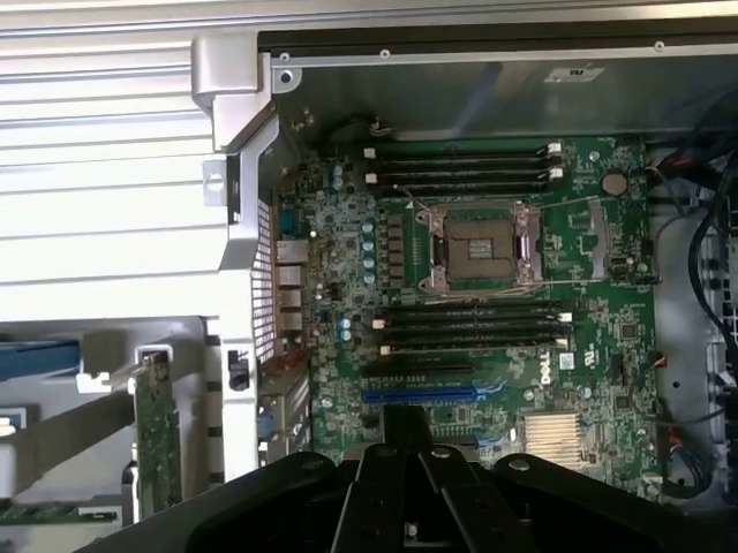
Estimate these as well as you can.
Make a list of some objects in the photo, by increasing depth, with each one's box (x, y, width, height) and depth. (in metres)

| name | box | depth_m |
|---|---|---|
| black cable | [687, 154, 51, 214] | 0.326 |
| green circuit board | [135, 353, 47, 165] | 0.333 |
| black cable | [312, 113, 80, 39] | 0.339 |
| blue PCIe slot | [361, 381, 144, 23] | 0.363 |
| black cable | [662, 445, 51, 55] | 0.363 |
| black RAM slot | [383, 336, 175, 18] | 0.365 |
| black RAM slot | [361, 359, 113, 19] | 0.365 |
| green circuit board | [0, 502, 118, 25] | 0.365 |
| black RAM slot | [383, 300, 182, 15] | 0.366 |
| black RAM slot | [370, 181, 180, 17] | 0.368 |
| green circuit board | [279, 137, 381, 362] | 0.370 |

